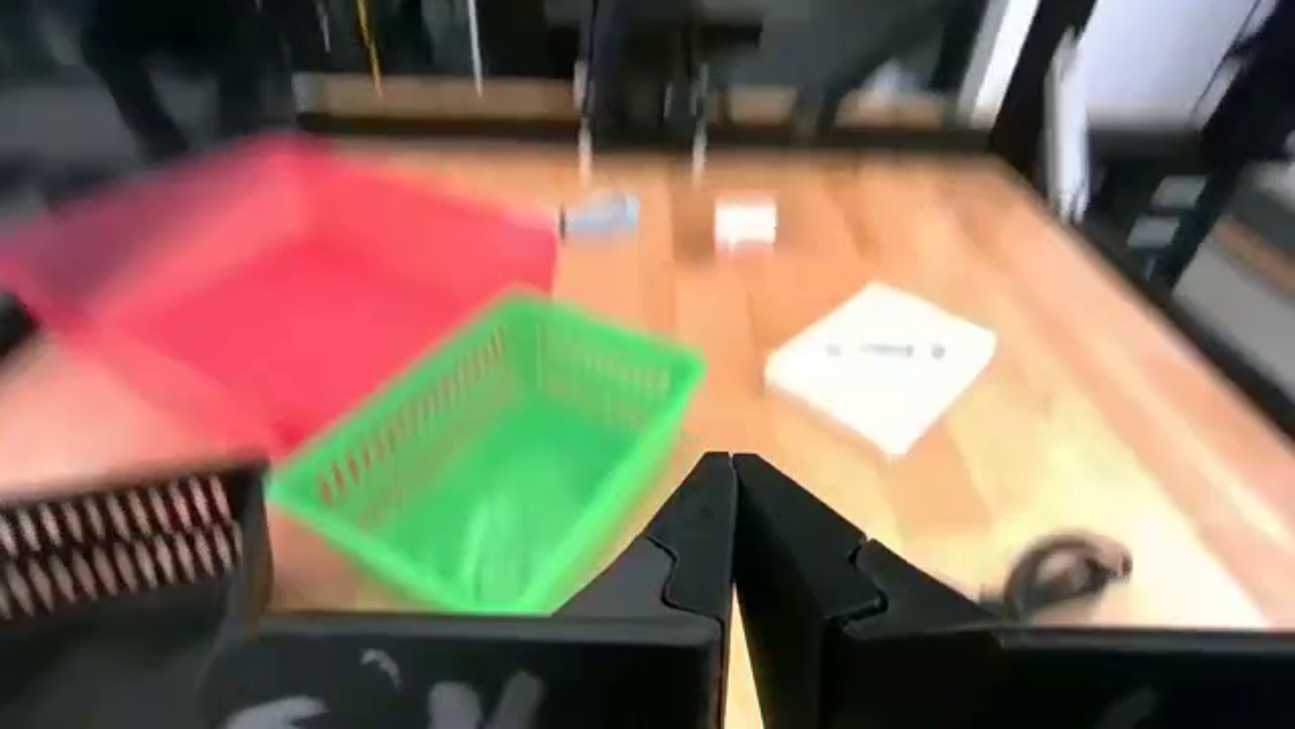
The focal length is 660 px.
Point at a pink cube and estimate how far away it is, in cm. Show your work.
Pixel: (745, 219)
Edge pixels: (715, 224), (775, 224)
Apparent size = 775 - 715 = 60 px
Real size ≈ 4.4 cm
Distance = focal length · real size / apparent size = 660 · 4.4 / 60 = 48.4 cm
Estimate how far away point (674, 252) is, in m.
0.48
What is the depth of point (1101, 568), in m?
0.27
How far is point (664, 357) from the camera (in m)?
0.31
